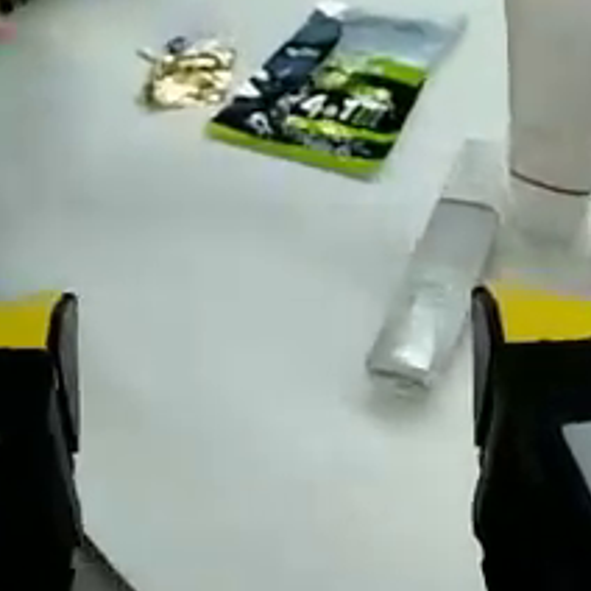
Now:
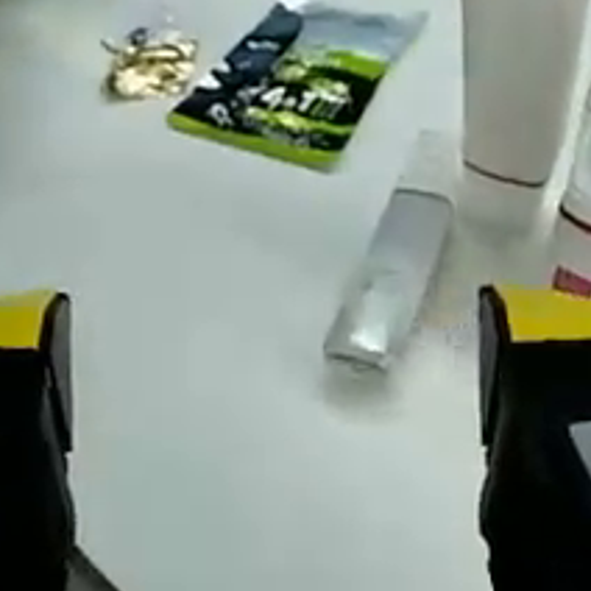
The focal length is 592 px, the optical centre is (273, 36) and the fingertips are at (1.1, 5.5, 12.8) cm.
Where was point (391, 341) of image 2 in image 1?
[436, 357]
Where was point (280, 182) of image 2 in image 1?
[321, 193]
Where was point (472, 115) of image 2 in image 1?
[517, 123]
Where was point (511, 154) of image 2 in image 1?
[558, 162]
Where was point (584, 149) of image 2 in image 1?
out of view
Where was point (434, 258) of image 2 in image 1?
[478, 271]
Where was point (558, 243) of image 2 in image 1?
out of view
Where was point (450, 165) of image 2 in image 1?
[495, 175]
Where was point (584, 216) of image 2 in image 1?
out of view
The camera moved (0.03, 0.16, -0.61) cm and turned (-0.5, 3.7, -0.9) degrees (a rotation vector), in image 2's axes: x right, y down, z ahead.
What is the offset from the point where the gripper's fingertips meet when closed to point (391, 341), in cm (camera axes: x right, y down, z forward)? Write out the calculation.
Match in image 1: (436, 357)
Lens distortion: too large to triangulate
Estimated depth ≈ 18.6 cm
Right of the camera ≈ 4.2 cm
Down from the camera ≈ 10.8 cm
From the fingertips = (right, down, depth) - fingertips = (4.2, 10.8, 18.6) - (1.1, 5.5, 12.8) = (3.1, 5.3, 5.8) cm
Between the fingers? no
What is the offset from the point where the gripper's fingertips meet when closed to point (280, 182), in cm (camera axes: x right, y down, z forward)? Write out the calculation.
Match in image 1: (321, 193)
Lens distortion: small
With the camera's turn undone = (321, 193) rotated by (0.5, -3.7, 0.9) degrees = (280, 187)
Parallax in y = 187 - 182 = 5 px, too small to triangulate
Estimated depth ≈ 30.4 cm
Right of the camera ≈ 0.3 cm
Down from the camera ≈ 7.7 cm
From the fingertips = (right, down, depth) - fingertips = (0.3, 7.7, 30.4) - (1.1, 5.5, 12.8) = (-0.8, 2.2, 17.6) cm
Between the fingers? no
